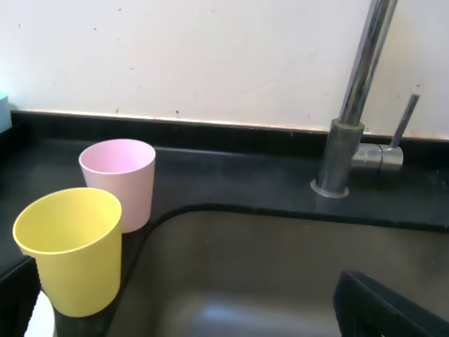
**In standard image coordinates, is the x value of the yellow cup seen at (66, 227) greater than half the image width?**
no

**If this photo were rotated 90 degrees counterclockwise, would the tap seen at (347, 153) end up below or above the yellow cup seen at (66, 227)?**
above

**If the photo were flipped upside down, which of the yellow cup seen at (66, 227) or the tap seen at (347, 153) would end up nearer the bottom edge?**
the tap

